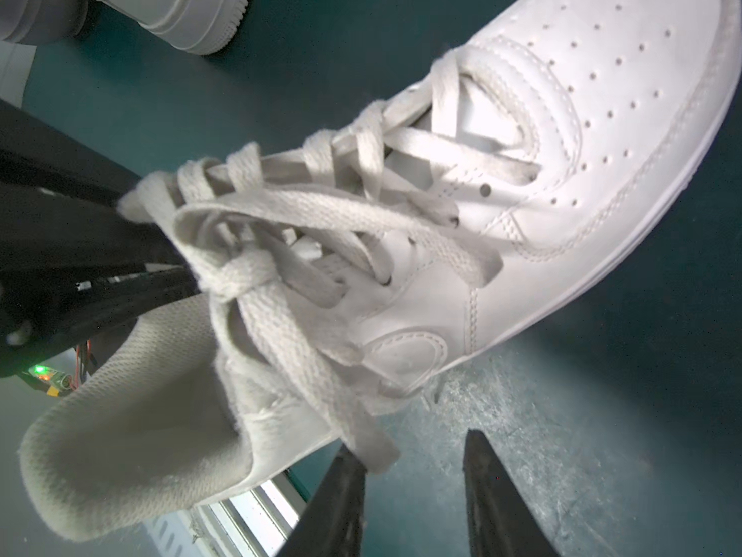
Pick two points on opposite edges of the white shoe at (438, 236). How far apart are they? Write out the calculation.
Real span ≈ 23.7 cm
Endpoints: (23, 444), (735, 88)
Span in pixels = √((735 − 23)² + (444 − 88)²) = 796 px
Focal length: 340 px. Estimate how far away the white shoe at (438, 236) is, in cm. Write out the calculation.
Distance = focal length × real span ÷ span in pixels = 340 × 23.7 ÷ 796 = 10.1 cm
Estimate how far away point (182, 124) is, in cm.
27.8
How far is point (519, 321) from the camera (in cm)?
12.2
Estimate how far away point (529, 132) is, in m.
0.11
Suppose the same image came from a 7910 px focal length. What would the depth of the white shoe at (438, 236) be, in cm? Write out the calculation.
Distance = focal length × real span ÷ span in pixels = 7910 × 23.7 ÷ 796 = 235.5 cm
